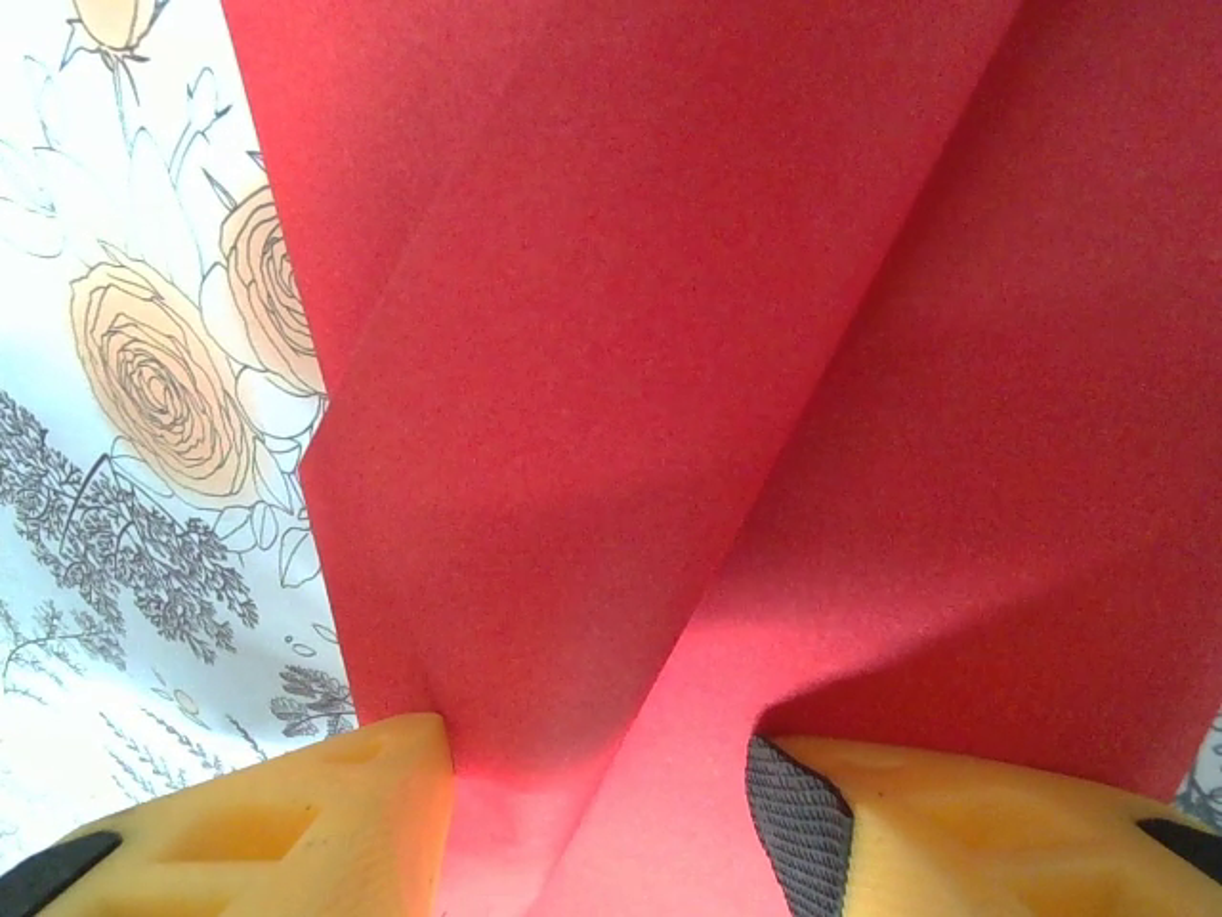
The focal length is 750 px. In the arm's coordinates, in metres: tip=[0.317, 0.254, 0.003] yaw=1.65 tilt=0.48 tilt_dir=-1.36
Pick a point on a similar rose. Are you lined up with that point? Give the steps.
Similar rose: pixel (161, 373)
Going straight down, the gripper lands at: (626, 741)
Gap right in the picture: about -0.080 m
Gap up in the picture: about 0.034 m
Picture right, in the arm's axes = (cos(yaw), sin(yaw)) = (cos(1.65), sin(1.65)) = (-0.079, 0.997)
Picture up, in the arm's axes = (-sin(yaw), cos(yaw)) = (-0.997, -0.079)
Move = gap right * picture right + gap up * picture up = -0.080 * (-0.079, 0.997) + 0.034 * (-0.997, -0.079) = (-0.028, -0.082) m
Goal = tip + move = (0.317, 0.254) + (-0.028, -0.082) = (0.289, 0.172) m
Length of the move = sqrt((-0.028)^2 + (-0.082)^2) = 0.087 m
Lined up (within 0.02 m)? 0.087 >= 0.02, so no
